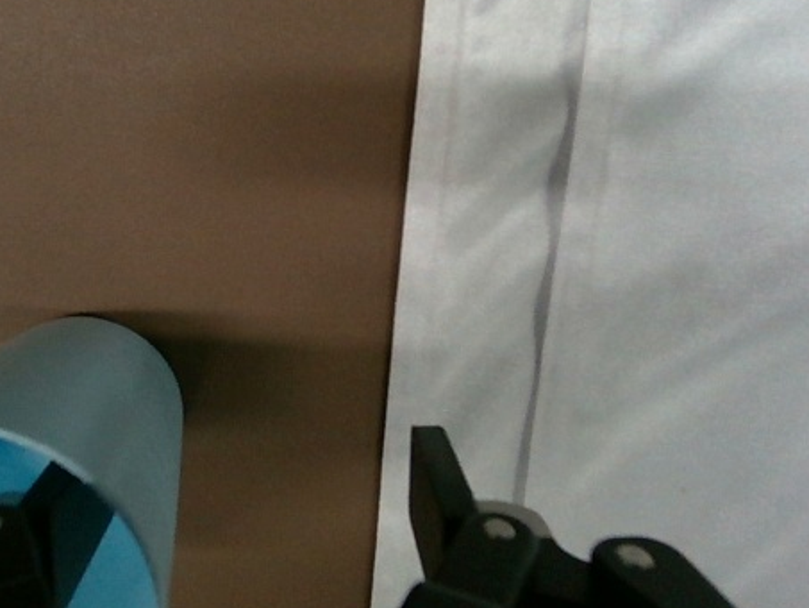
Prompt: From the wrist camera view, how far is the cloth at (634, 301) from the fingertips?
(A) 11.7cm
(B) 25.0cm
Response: (A) 11.7cm

